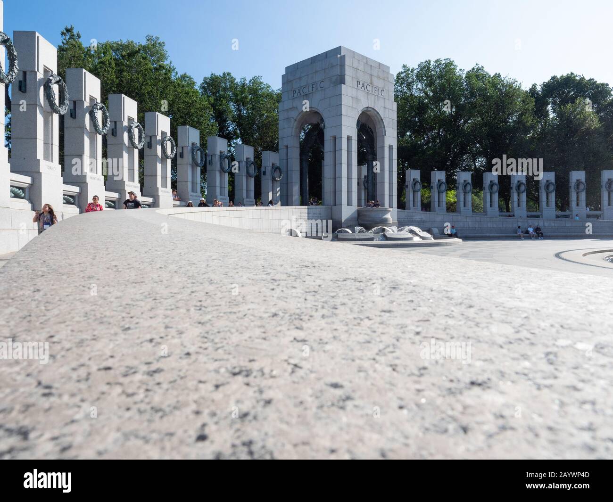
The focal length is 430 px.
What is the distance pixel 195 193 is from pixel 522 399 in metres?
25.5

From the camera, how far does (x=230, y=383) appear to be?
1.20 m

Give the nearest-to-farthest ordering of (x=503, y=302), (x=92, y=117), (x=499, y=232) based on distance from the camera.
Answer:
(x=503, y=302)
(x=92, y=117)
(x=499, y=232)

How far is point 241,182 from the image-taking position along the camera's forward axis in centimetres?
2811

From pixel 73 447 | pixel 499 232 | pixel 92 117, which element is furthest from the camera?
pixel 499 232

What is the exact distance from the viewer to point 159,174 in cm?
2138

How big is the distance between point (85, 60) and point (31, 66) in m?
23.9

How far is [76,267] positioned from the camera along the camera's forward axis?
2.72m

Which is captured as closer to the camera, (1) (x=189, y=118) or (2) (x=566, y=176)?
(1) (x=189, y=118)

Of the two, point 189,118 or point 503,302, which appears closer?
point 503,302

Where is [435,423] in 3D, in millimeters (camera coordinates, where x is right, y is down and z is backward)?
(309, 414, -1021)

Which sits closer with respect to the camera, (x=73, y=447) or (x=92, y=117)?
(x=73, y=447)

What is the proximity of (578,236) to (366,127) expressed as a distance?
1819 centimetres

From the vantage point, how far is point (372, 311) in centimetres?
186

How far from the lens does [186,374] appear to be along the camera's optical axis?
124 centimetres

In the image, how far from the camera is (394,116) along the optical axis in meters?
30.9

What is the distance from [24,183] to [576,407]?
1462 cm

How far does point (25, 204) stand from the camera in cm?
1233

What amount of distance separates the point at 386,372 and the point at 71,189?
15950 mm

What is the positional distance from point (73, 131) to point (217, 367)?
17818 mm

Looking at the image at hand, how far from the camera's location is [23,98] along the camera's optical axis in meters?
13.5

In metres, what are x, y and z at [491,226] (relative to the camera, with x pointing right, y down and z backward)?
(14.67, -1.94, -33.78)

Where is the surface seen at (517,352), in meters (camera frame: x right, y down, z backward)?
(0.70, 0.34, -1.40)
